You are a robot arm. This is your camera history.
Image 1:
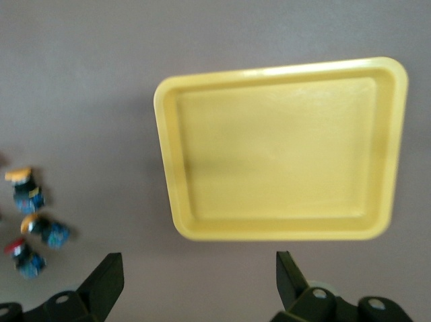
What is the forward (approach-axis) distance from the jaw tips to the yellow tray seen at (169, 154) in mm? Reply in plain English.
To be level with the yellow tray seen at (169, 154), the gripper must still advance 241 millimeters.

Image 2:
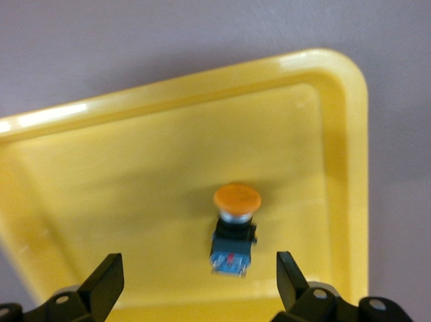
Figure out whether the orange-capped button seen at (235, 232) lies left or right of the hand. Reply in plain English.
Relative to my fingers, the orange-capped button seen at (235, 232) is on my right.

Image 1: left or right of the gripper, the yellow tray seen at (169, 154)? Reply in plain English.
Relative to the gripper, the yellow tray seen at (169, 154) is on the left.

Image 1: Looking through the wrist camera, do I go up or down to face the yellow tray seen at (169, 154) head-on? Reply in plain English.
To face the yellow tray seen at (169, 154) head-on, the arm should shift in its camera frame up.

